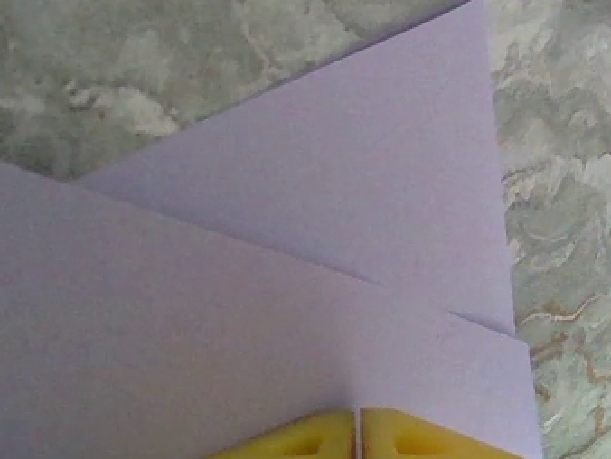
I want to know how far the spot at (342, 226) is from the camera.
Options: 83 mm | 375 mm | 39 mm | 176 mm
83 mm

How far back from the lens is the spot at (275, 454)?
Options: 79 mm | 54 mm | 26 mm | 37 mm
79 mm

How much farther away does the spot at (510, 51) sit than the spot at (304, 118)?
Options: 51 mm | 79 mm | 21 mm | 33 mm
21 mm

